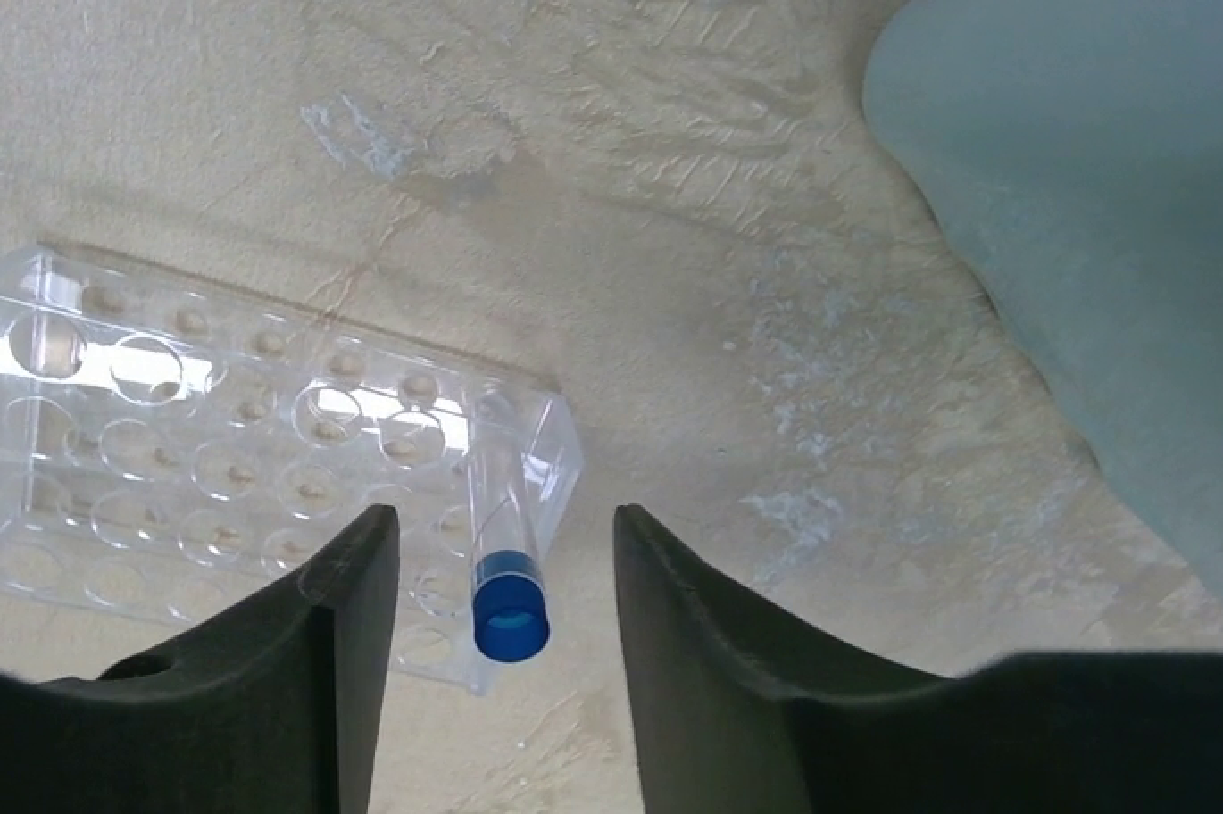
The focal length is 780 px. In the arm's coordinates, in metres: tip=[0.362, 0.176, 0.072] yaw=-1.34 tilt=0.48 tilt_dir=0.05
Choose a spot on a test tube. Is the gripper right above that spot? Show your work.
Test tube: pixel (513, 629)
Where the gripper would land: (506, 520)
Error right in the image ≈ 0.000 m
Error up in the image ≈ -0.006 m
Image right, in the arm's axes = (cos(yaw), sin(yaw)) = (cos(-1.34), sin(-1.34)) = (0.229, -0.973)
Image up, in the arm's axes = (-sin(yaw), cos(yaw)) = (0.973, 0.229)
Move = error right * image right + error up * image up = 0.000 * (0.229, -0.973) + (-0.006) * (0.973, 0.229) = (-0.006, -0.001) m
New position = tip + move = (0.362, 0.176) + (-0.006, -0.001) = (0.356, 0.175) m
Distance to move = sqrt((-0.006)^2 + (-0.001)^2) = 0.006 m
Lined up (within 0.02 m)? 0.006 < 0.02, so yes
